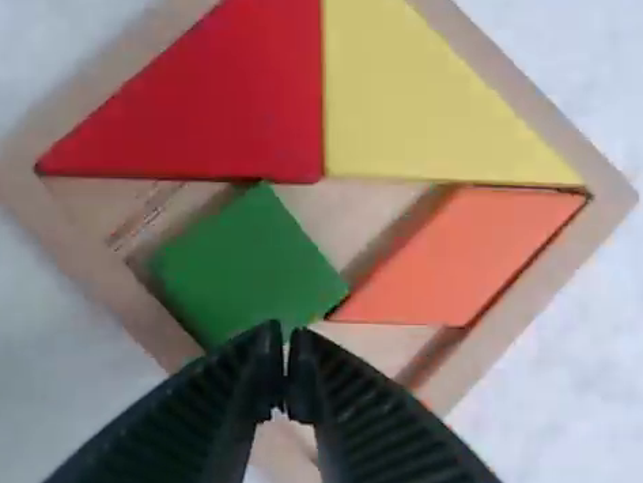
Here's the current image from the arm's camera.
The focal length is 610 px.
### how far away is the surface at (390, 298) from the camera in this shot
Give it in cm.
Roughly 15.3 centimetres from the viewpoint.

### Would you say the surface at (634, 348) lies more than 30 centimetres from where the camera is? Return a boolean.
False

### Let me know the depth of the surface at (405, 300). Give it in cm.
About 15.4 centimetres from the camera.

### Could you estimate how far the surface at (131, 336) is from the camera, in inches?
6.0 inches, roughly.

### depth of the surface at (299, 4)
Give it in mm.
About 158 millimetres.

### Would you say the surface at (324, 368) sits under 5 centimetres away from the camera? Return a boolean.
False

